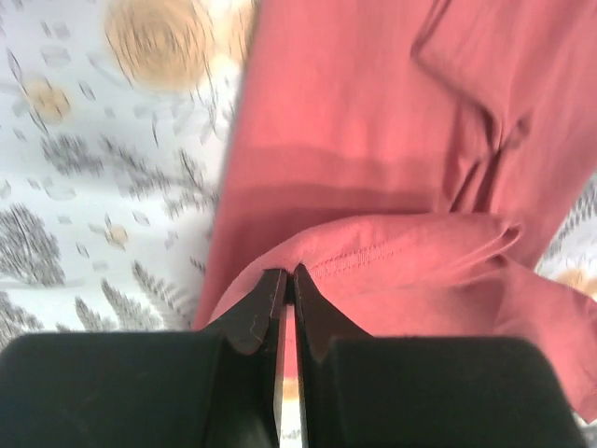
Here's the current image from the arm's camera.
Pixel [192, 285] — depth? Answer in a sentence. From the viewpoint of this photo, pixel [192, 285] is 0.208m away.
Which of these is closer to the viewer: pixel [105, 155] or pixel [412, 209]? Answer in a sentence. Of pixel [105, 155] and pixel [412, 209], the shallower in depth is pixel [105, 155].
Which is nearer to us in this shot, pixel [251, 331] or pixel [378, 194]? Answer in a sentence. Comparing how far pixel [251, 331] and pixel [378, 194] are from the camera, the nearer is pixel [251, 331].
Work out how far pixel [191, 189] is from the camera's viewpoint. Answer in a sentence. From the lens, pixel [191, 189] is about 0.179m away.
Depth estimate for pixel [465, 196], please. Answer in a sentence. From where the picture was taken, pixel [465, 196] is about 0.214m away.
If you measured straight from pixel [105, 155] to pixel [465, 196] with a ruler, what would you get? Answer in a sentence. Measured in 3D, the distance from pixel [105, 155] to pixel [465, 196] is 0.192m.
